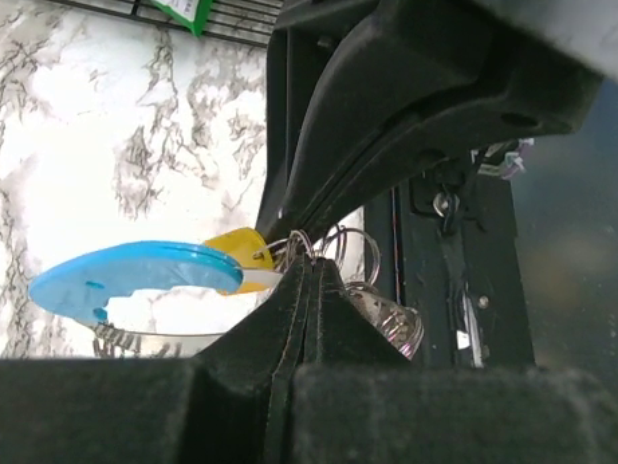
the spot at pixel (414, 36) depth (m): 0.086
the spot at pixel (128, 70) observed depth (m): 0.489
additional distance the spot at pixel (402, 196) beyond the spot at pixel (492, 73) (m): 0.410
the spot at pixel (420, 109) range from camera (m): 0.116
